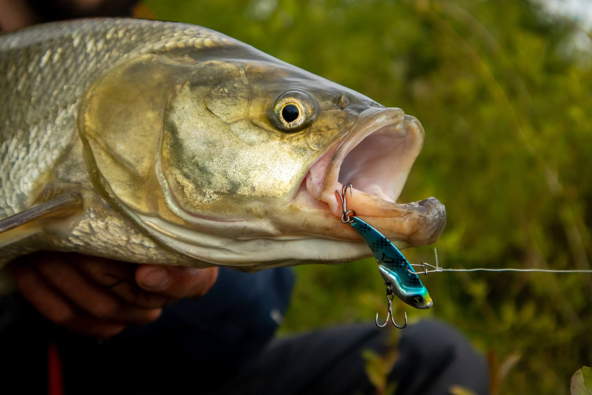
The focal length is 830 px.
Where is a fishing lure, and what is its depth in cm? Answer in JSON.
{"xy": [388, 264], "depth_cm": 38.4}
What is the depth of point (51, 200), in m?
0.43
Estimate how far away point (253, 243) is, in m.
0.42
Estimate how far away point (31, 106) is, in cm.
46.2
